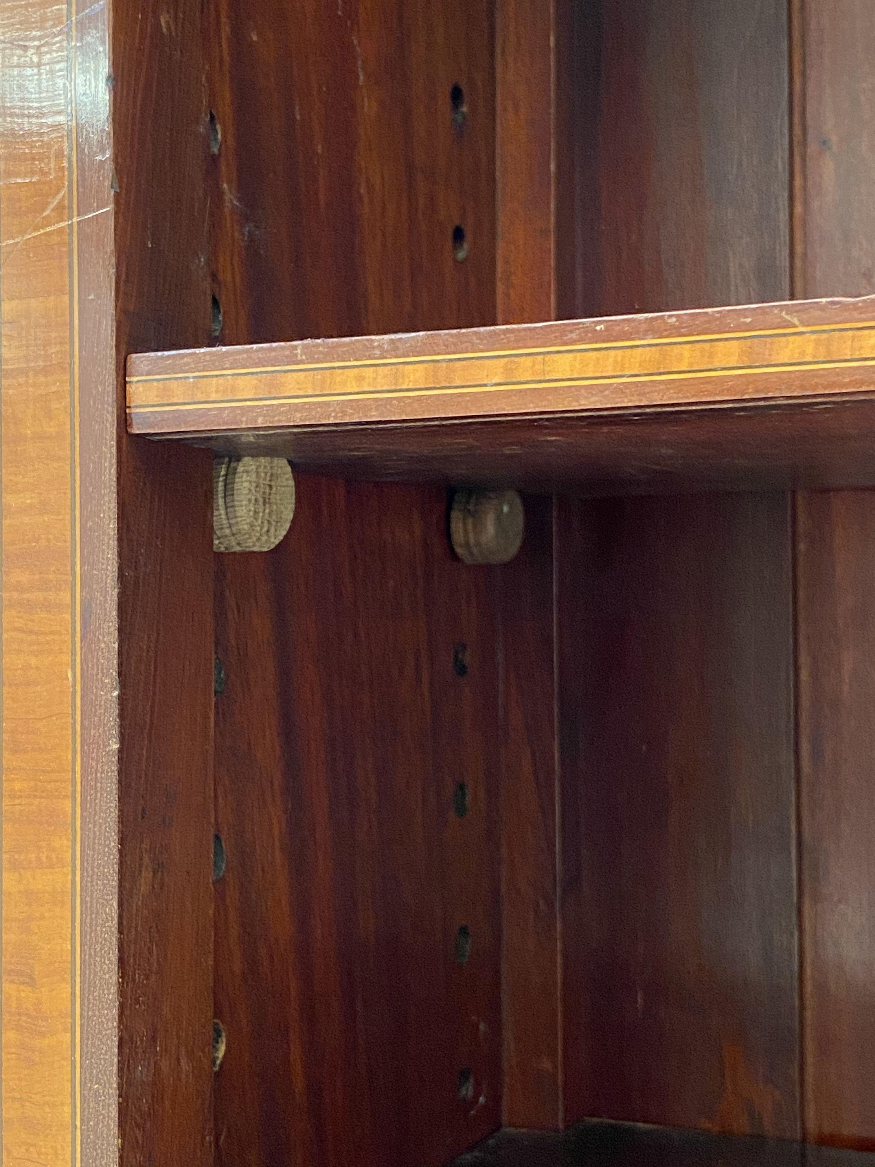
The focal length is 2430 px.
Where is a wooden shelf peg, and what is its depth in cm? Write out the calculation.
Location: (251, 503)
Edge pixels: (239, 550), (263, 458)
Apparent size = √((263 − 239)² + (550 − 458)²) = 95 px
Physical size ≈ 2.0 cm
Distance from the camera = focal length × physical size ÷ apparent size = 2430 × 2.0 ÷ 95 = 51.2 cm
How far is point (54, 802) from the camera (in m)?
0.490
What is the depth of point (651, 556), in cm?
62.3
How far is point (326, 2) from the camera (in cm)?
55.1
